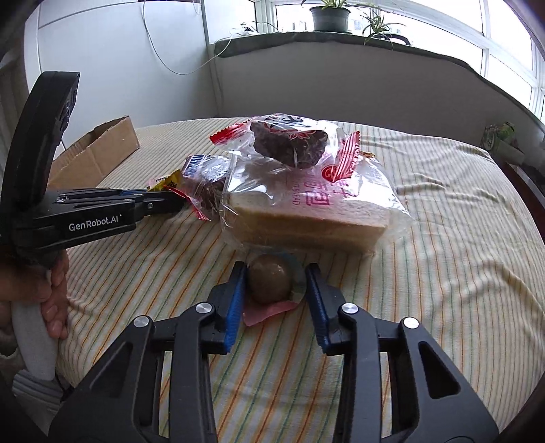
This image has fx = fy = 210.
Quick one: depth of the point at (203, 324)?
Roughly 6.9 cm.
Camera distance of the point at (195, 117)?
Roughly 67.3 cm.
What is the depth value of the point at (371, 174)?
Roughly 12.3 cm.
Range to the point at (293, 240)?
Roughly 11.2 cm.
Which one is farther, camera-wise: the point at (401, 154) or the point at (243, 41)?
The point at (243, 41).
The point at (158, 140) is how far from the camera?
Roughly 32.0 cm.
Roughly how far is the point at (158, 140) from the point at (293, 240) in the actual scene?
Roughly 33.6 cm.
